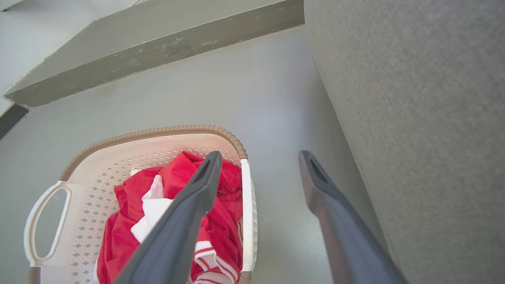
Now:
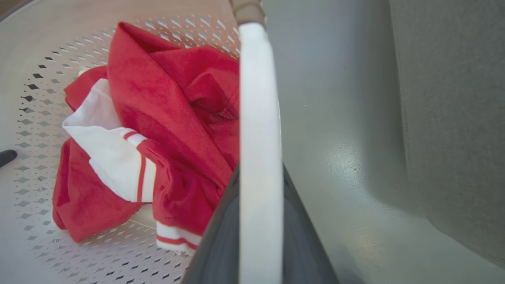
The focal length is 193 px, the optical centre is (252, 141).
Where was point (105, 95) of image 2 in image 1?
moved
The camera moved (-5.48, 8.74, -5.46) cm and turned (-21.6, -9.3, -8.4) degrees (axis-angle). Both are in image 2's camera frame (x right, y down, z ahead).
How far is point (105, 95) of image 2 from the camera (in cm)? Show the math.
Same point in image 1: it moved, so can't triangulate
Depth ≈ 15.5 cm
